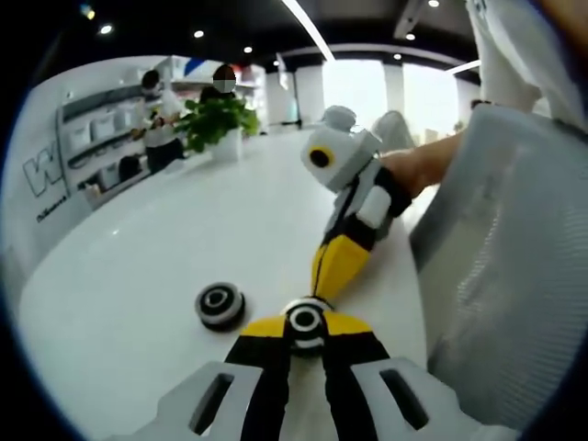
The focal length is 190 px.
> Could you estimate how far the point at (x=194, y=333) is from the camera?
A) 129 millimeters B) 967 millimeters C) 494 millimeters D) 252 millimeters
A)
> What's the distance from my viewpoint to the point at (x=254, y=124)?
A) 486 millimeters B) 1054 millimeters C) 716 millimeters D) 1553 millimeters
C)
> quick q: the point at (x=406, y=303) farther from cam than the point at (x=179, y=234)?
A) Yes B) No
B)
